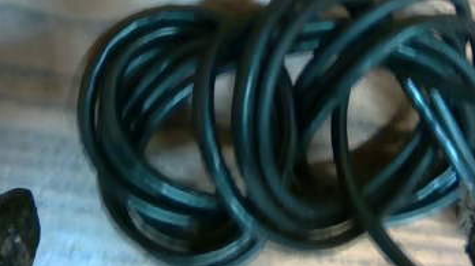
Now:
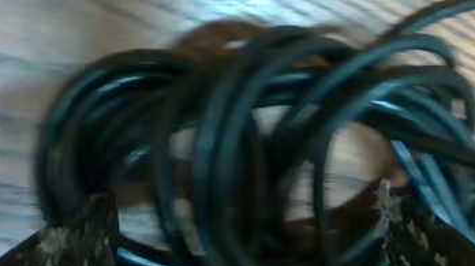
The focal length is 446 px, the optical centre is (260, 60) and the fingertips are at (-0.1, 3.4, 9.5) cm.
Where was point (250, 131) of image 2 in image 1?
[282, 78]
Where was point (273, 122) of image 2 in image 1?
[300, 70]
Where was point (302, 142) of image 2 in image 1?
[331, 87]
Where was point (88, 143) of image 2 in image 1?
[126, 94]
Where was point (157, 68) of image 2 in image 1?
[188, 22]
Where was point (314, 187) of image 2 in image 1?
[334, 131]
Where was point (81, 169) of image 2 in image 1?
[121, 119]
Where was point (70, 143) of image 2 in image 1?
[111, 94]
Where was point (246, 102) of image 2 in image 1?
[282, 50]
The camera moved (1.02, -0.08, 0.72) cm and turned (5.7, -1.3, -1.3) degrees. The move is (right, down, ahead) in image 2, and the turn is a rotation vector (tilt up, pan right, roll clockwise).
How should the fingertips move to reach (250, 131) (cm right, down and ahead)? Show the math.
Same point in image 1: (282, 78)
Lens distortion: small
Corrected for the turn = (282, 78) rotated by (-5.7, 1.3, 1.3) degrees = (291, 123)
Parallax in x = 291 − 250 = 41 px
Pixels from centre = 291 − 260 = 31 px
Depth = (focal length × move right − pixels from centre × move ahead) / parallax = (446 × 1.02 − 31 × 0.72) / 41 = (454.92 − 22.32) / 41 = 432.6 / 41 = 10.6 cm
Right of the camera = (x − centre x) × depth / focal length = (250 − 260) × 10.6 / 446 = -0.2 cm
Down from the camera = (y − centre y) × depth / focal length = (131 − 60) × 10.6 / 446 = 1.7 cm
Offset = (right, down, depth) − fingertips = (-0.2, 1.7, 10.6) − (-0.1, 3.4, 9.5) = (-0.1, -1.7, 1.1) cm
Between the fingers? no
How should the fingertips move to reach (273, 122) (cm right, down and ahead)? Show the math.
Same point in image 1: (300, 70)
Lens distortion: small
Corrected for the turn = (300, 70) rotated by (-5.7, 1.3, 1.3) degrees = (310, 116)
Parallax in x = 310 − 273 = 37 px
Pixels from centre = 310 − 260 = 50 px
Depth = (focal length × move right − pixels from centre × move ahead) / parallax = (446 × 1.02 − 50 × 0.72) / 37 = (454.92 − 36) / 37 = 418.92 / 37 = 11.3 cm
Right of the camera = (x − centre x) × depth / focal length = (273 − 260) × 11.3 / 446 = 0.3 cm
Down from the camera = (y − centre y) × depth / focal length = (122 − 60) × 11.3 / 446 = 1.6 cm
Offset = (right, down, depth) − fingertips = (0.3, 1.6, 11.3) − (-0.1, 3.4, 9.5) = (0.4, -1.8, 1.8) cm
Between the fingers? no
